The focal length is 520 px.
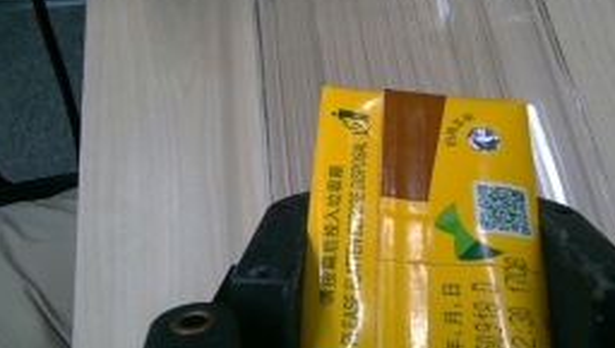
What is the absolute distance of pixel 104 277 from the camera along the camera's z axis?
0.31 m

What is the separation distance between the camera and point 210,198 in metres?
0.32

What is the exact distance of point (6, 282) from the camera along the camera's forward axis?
0.41 meters

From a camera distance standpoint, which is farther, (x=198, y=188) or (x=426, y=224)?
(x=198, y=188)

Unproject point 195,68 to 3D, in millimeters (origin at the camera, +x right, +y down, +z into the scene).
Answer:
(-74, -71, 365)

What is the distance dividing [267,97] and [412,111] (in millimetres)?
260

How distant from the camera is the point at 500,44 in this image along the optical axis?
35.2cm

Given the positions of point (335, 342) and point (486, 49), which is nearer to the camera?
point (335, 342)

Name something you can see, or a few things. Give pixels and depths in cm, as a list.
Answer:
- carton (424, 277): 8.2 cm
- tray (399, 15): 36.9 cm

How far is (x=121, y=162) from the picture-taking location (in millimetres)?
340

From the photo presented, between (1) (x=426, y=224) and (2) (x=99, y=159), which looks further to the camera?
(2) (x=99, y=159)

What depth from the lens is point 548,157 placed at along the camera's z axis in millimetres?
313

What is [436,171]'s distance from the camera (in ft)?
0.30

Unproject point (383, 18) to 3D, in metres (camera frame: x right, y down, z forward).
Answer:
(0.054, -0.110, 0.370)

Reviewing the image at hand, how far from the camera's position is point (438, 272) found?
0.08 metres

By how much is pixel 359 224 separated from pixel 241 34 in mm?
310

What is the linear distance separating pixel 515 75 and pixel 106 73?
274mm

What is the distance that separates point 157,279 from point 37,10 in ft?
1.08
